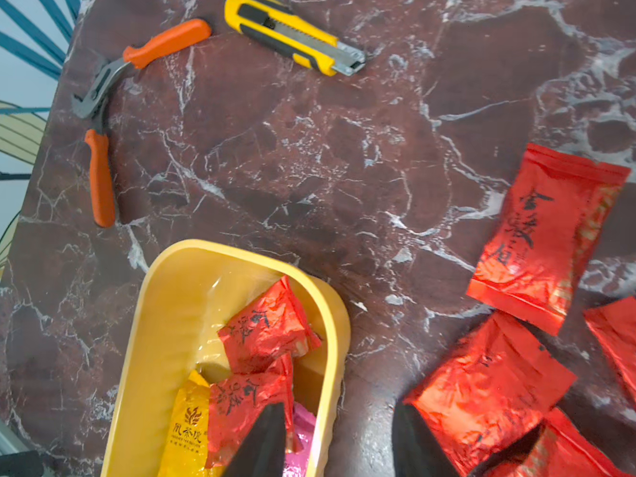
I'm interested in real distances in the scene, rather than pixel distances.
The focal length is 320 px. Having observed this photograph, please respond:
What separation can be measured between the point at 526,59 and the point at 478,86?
0.113ft

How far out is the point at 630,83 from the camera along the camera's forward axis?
0.631 ft

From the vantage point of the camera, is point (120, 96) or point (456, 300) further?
point (120, 96)

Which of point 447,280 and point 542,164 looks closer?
point 542,164

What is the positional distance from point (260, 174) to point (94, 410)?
11.79 inches

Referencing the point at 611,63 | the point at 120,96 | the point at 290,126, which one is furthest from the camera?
the point at 120,96

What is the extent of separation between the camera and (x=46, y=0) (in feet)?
1.50

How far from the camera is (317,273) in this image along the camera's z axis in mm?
269

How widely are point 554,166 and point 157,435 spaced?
348 millimetres

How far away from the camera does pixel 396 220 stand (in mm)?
246

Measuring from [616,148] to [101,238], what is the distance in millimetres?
476

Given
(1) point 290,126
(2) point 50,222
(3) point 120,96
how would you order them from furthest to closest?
(2) point 50,222, (3) point 120,96, (1) point 290,126

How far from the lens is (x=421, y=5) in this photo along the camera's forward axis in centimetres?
25.2

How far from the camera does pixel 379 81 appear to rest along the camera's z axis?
0.855 feet

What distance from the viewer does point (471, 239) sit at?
224 mm

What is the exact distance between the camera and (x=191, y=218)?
1.080 ft

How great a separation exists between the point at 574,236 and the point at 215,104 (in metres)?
0.32

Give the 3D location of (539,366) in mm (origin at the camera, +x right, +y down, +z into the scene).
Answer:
(136, 73, 190)

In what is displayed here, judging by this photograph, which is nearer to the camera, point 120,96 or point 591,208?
point 591,208

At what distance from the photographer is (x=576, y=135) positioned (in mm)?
202

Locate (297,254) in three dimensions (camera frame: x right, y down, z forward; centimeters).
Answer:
(-1.7, 1.2, 27.8)

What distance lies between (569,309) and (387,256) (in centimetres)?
12.2

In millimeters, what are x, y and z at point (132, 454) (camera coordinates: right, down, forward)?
(-144, 158, 263)
